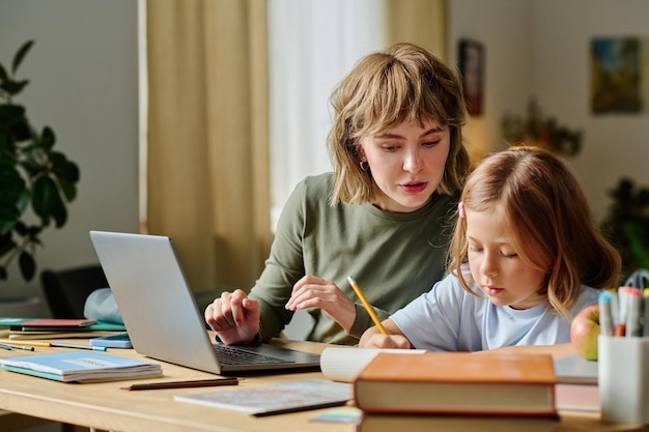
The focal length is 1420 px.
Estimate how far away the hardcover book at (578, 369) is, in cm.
203.7
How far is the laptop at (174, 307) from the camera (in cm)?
233.2
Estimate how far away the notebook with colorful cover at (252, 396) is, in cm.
201.7
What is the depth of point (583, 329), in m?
2.108
